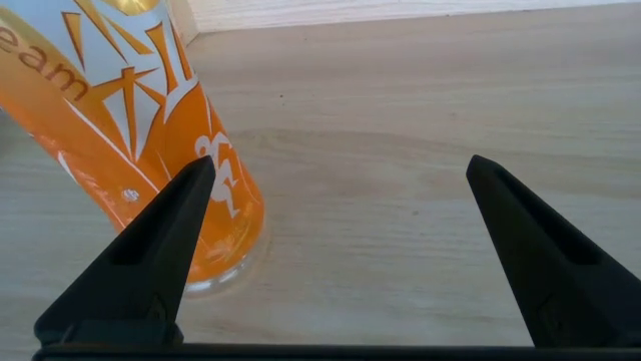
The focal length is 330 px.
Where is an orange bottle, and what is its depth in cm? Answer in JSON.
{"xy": [103, 93], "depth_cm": 8.9}
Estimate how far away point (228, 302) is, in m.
0.167
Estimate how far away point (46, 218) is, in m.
0.226
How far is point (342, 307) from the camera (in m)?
0.159
